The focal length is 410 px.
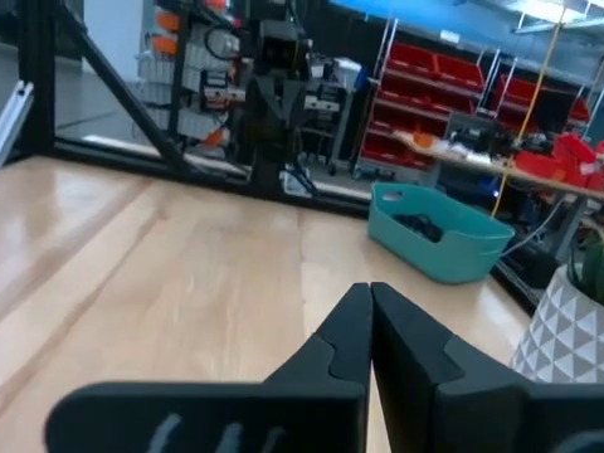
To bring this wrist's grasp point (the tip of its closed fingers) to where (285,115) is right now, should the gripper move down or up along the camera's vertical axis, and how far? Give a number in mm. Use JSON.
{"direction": "up", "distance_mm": 144}

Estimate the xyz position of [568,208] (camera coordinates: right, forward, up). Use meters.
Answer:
(2.004, 2.912, 0.137)

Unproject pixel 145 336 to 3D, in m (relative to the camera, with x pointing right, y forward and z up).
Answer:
(-0.121, 0.321, -0.085)

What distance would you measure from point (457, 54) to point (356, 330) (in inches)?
178.78

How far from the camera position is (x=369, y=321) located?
7.9 centimetres

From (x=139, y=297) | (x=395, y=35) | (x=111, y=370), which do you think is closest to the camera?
(x=111, y=370)

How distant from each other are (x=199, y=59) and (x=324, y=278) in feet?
7.860

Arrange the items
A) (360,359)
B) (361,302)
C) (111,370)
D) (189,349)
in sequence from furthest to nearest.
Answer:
(189,349) > (111,370) > (361,302) > (360,359)

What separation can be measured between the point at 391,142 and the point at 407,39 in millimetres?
1028

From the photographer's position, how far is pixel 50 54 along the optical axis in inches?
23.78

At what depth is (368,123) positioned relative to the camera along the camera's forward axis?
14.054ft

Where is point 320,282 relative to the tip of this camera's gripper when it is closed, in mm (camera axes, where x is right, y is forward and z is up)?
(4, 353, -44)

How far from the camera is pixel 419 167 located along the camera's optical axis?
4416 millimetres

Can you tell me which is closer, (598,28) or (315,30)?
(315,30)

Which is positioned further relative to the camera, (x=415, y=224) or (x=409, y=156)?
(x=409, y=156)

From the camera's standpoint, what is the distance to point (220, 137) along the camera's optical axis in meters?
3.124

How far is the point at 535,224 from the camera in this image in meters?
3.559

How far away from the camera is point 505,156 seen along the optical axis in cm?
265.5

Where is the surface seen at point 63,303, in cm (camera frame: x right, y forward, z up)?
(-19.2, 33.8, -6.3)

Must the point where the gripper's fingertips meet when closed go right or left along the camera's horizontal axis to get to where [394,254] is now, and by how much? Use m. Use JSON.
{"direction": "right", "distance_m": 0.118}

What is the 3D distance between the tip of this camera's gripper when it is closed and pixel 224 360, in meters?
0.236

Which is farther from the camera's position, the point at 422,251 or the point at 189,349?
the point at 422,251

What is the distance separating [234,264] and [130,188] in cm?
24.4

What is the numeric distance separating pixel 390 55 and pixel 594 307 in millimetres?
4165

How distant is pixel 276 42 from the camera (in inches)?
19.30

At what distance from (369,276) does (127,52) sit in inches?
177.39

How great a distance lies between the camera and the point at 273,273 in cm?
45.7
